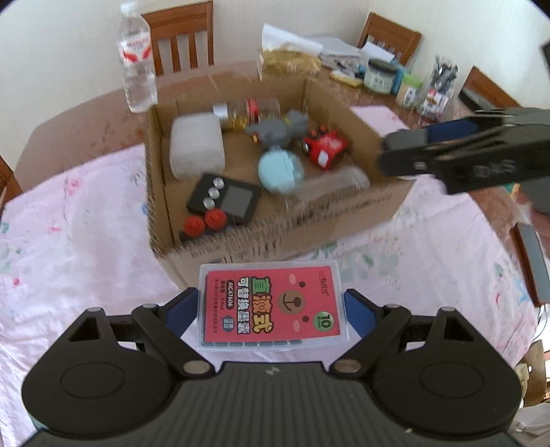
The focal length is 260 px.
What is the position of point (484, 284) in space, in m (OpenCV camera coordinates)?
(0.283, 0.071, 0.248)

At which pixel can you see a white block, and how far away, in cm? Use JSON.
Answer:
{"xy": [195, 147], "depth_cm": 25.7}

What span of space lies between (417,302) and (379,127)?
321mm

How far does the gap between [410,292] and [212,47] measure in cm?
121.0

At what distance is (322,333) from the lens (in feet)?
0.43

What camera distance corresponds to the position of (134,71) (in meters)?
0.33

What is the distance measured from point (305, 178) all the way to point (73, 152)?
0.40m

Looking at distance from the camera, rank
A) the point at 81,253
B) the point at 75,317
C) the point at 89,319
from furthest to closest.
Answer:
the point at 81,253
the point at 75,317
the point at 89,319

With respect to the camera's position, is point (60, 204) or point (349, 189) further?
point (60, 204)

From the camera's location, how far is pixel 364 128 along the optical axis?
0.28m

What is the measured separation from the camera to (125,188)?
290 millimetres

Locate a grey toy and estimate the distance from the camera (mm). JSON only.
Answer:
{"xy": [275, 131], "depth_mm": 287}

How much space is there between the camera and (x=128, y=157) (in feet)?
1.06

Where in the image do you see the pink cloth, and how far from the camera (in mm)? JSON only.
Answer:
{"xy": [76, 234], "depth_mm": 246}

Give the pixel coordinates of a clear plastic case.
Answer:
(271, 304)

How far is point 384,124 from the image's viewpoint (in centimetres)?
42.0

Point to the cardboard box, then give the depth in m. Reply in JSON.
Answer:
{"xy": [309, 219], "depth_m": 0.201}

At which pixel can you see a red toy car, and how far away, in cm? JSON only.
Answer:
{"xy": [324, 145], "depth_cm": 28.5}

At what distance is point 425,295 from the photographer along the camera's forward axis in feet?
0.79

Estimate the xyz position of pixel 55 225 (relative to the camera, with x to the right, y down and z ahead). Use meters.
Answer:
(-0.287, -0.007, 0.250)

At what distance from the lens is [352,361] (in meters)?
0.06

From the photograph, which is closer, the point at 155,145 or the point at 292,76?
the point at 155,145

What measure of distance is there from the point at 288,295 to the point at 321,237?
0.353 ft
